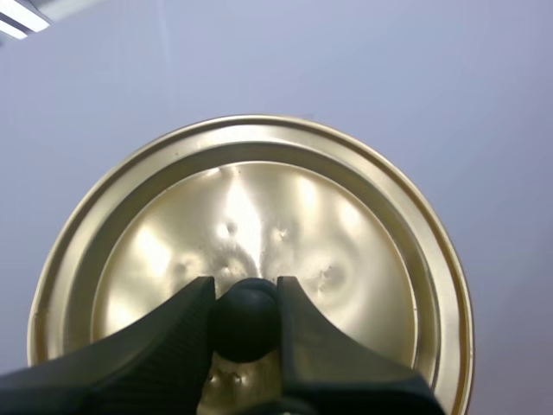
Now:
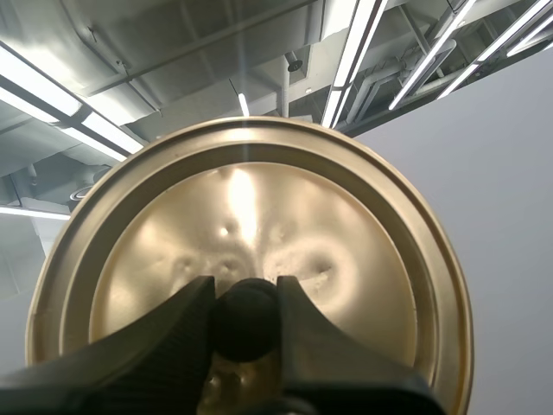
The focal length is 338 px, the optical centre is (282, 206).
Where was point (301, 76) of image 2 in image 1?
out of view
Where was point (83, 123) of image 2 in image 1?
out of view
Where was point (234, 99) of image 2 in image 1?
out of view
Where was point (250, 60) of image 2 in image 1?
out of view
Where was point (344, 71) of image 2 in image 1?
out of view
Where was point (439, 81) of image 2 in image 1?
out of view
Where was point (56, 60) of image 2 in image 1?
out of view
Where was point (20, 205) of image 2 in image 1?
out of view
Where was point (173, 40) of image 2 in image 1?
out of view
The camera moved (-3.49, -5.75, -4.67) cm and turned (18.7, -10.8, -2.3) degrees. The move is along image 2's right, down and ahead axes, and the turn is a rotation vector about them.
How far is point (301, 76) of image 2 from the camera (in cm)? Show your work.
In image 1: out of view, so can't triangulate
Estimated depth: about 321.4 cm
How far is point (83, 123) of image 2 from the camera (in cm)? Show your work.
In image 1: out of view, so can't triangulate
Estimated depth: about 129.2 cm
